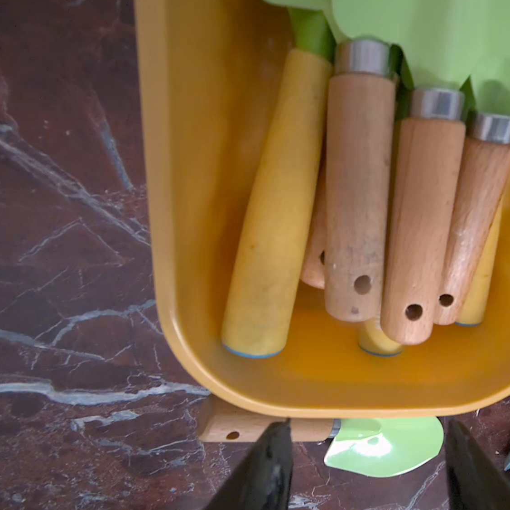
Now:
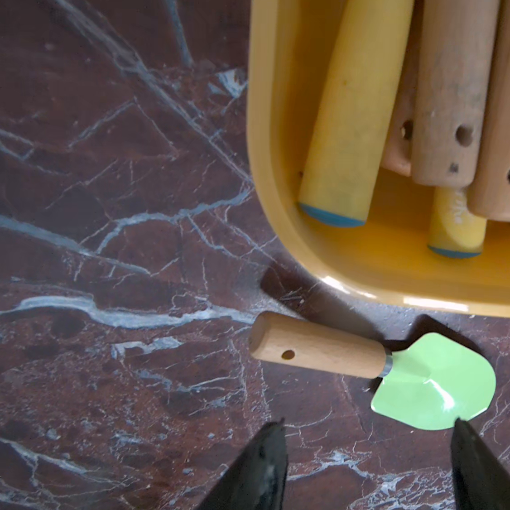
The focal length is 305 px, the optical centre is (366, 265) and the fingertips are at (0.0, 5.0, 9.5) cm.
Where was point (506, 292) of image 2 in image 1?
[430, 389]
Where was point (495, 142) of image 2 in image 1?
[394, 284]
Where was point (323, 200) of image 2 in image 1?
[238, 343]
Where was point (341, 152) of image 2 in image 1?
[252, 304]
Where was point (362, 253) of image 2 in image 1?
[286, 368]
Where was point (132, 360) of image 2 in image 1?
[92, 431]
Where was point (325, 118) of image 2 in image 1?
[239, 271]
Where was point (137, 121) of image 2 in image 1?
[84, 236]
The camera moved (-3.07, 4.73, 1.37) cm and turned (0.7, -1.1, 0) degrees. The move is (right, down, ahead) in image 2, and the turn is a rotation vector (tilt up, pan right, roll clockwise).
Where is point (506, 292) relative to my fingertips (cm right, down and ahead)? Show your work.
Match in image 1: (430, 389)
Lens distortion: small
With the camera's turn undone = (430, 389) rotated by (-0.7, 1.1, 0) degrees = (436, 394)
Shift in y = 394 - 292 = 102 px
Pixels from centre = 394 - 265 = 129 px
Depth = (focal length × move down - pixels from centre × move ahead) / shift = (305 × 4.73 - 129 × 1.37) / 102 = (1442.65 - 176.73) / 102 = 1265.92 / 102 = 12.4 cm
Right of the camera = (x - centre x) × depth / focal length = (506 - 366) × 12.4 / 305 = 5.7 cm
Down from the camera = (y - centre y) × depth / focal length = (292 - 265) × 12.4 / 305 = 1.1 cm
From the fingertips = (right, down, depth) - fingertips = (5.7, 1.1, 12.4) - (0.0, 5.0, 9.5) = (5.7, -3.9, 2.9) cm
Between the fingers? no
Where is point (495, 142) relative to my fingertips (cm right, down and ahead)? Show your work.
Match in image 1: (394, 284)
Lens distortion: small
With the camera's turn undone = (394, 284) rotated by (-0.7, 1.1, 0) degrees = (400, 288)
Shift in y = 288 - 142 = 146 px
Pixels from centre = 288 - 265 = 23 px
Depth = (focal length × move down - pixels from centre × move ahead) / shift = (305 × 4.73 - 23 × 1.37) / 146 = (1442.65 - 31.51) / 146 = 1411.14 / 146 = 9.7 cm
Right of the camera ≈ 4.1 cm
Down from the camera ≈ -3.6 cm
From the fingertips = (right, down, depth) - fingertips = (4.1, -3.6, 9.7) - (0.0, 5.0, 9.5) = (4.1, -8.6, 0.2) cm
Between the fingers? no
